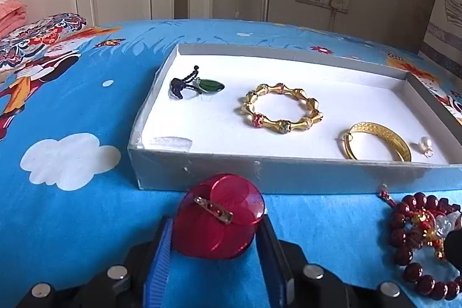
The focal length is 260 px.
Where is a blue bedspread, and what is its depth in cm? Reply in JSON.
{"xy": [14, 221], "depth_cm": 13.1}
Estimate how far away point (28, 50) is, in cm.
48.3
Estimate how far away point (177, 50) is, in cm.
26.0
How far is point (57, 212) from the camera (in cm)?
14.0
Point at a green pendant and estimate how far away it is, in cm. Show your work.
Pixel: (208, 86)
Endpoints: (196, 85), (224, 88)
Apparent span = √((224 − 196)² + (88 − 85)²) = 28 px
Physical span ≈ 2.7 cm
Distance from the camera = focal length × physical span / apparent span = 260 × 2.7 / 28 = 25.1 cm
